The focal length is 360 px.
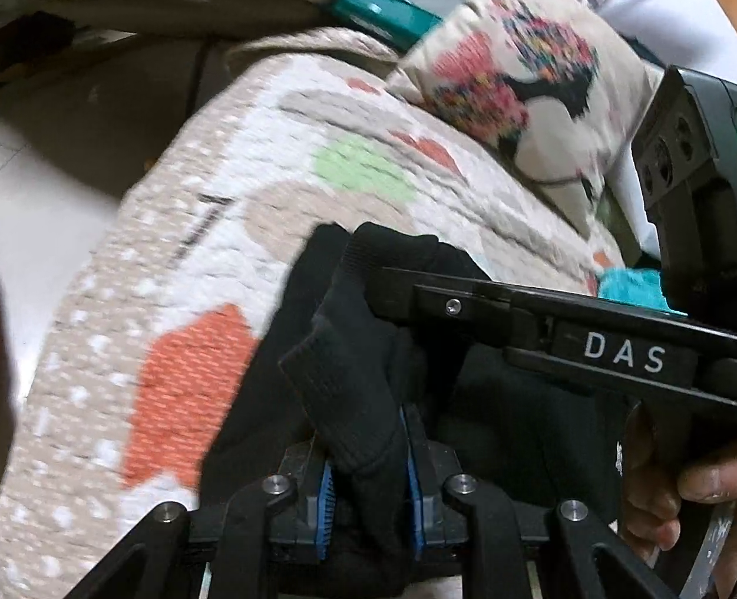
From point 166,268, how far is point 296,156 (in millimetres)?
139

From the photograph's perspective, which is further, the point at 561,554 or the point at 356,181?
the point at 356,181

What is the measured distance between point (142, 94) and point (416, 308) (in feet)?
3.245

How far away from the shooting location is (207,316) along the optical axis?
0.175 m

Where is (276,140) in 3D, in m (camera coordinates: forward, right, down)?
(0.270, -0.075, -0.131)

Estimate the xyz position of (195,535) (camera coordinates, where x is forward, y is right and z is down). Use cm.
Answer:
(5.9, -3.8, 5.0)

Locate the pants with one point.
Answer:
(353, 363)

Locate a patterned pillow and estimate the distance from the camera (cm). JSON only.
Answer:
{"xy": [524, 88], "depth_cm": 38.9}

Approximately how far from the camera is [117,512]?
0.108 metres

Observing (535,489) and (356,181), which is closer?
(535,489)

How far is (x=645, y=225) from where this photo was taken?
519mm

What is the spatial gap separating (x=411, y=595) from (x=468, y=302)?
15.4 cm

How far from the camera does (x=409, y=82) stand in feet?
1.377

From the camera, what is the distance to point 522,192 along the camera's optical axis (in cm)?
45.8

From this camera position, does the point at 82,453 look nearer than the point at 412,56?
Yes

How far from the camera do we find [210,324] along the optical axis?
0.173m

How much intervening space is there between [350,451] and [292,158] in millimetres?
238

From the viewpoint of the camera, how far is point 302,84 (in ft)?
1.115

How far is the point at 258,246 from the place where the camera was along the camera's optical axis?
0.684ft
